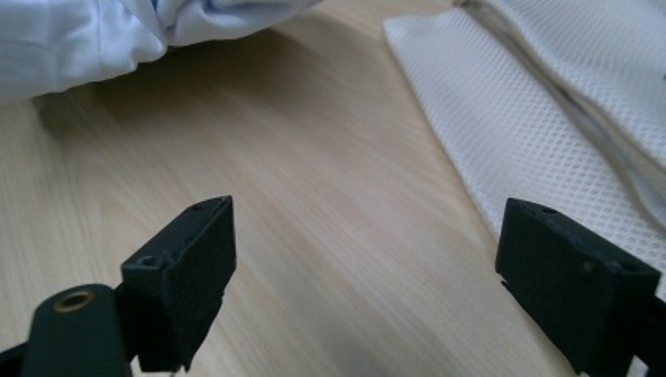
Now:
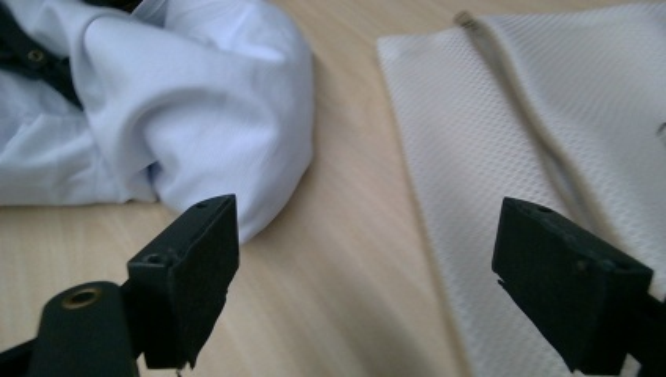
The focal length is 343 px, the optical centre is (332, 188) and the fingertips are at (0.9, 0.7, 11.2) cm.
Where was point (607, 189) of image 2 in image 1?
[636, 119]
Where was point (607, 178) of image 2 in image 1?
[635, 110]
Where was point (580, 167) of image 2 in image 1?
[605, 105]
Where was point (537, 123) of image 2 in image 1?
[554, 75]
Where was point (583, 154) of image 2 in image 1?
[605, 93]
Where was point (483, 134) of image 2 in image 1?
[501, 93]
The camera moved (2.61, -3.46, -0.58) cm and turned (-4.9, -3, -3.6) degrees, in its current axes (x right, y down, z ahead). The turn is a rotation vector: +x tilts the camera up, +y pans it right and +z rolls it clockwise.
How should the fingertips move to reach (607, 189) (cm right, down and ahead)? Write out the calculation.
Same point in image 1: (636, 119)
Lens distortion: small
Without the rotation = (636, 119) rotated by (4.9, 3, 3.6) degrees = (681, 105)
Parallax in y = 105 − 189 = -84 px
Pixels from centre = 105 − 188 = -83 px
Depth = (focal length × move down − pixels from centre × move ahead) / parallax = (343 × (-3.46) − (-83) × (-0.58)) / (-84) = (-1186.78 − 48.14) / (-84) = -1234.92 / (-84) = 14.7 cm
Right of the camera = (x − centre x) × depth / focal length = (607 − 332) × 14.7 / 343 = 11.8 cm
Down from the camera = (y − centre y) × depth / focal length = (189 − 188) × 14.7 / 343 = 0.0 cm
From the fingertips = (right, down, depth) − fingertips = (11.8, 0.0, 14.7) − (0.9, 0.7, 11.2) = (10.9, -0.7, 3.5) cm
If I closed now, would that point be between the fingertips? no
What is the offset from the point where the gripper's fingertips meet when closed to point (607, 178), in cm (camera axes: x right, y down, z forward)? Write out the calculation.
Same point in image 1: (635, 110)
Lens distortion: small
Without the rotation = (635, 110) rotated by (4.9, 3, 3.6) degrees = (682, 95)
Parallax in y = 95 − 178 = -83 px
Pixels from centre = 95 − 188 = -93 px
Depth = (focal length × move down − pixels from centre × move ahead) / parallax = (343 × (-3.46) − (-93) × (-0.58)) / (-83) = (-1186.78 − 53.94) / (-83) = -1240.72 / (-83) = 14.9 cm
Right of the camera ≈ 12.1 cm
Down from the camera ≈ -0.4 cm
From the fingertips = (right, down, depth) − fingertips = (12.1, -0.4, 14.9) − (0.9, 0.7, 11.2) = (11.2, -1.1, 3.7) cm
If I closed now, would that point be between the fingertips? no
